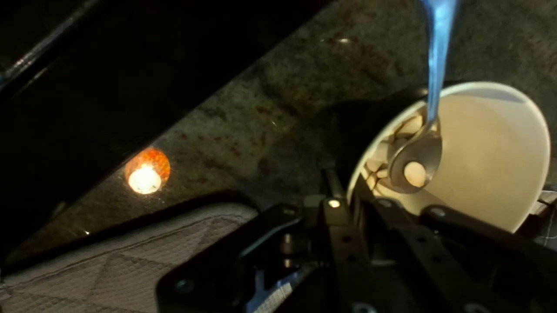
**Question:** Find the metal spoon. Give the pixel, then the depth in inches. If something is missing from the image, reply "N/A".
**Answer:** column 436, row 56, 5 in

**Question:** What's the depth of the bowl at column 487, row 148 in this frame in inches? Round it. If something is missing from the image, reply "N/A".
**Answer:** ~7 in.

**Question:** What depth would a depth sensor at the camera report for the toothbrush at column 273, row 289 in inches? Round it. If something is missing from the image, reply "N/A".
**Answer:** N/A

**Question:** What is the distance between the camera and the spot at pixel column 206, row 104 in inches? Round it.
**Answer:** ~8 in.

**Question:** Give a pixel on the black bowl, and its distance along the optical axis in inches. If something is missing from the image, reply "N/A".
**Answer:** N/A

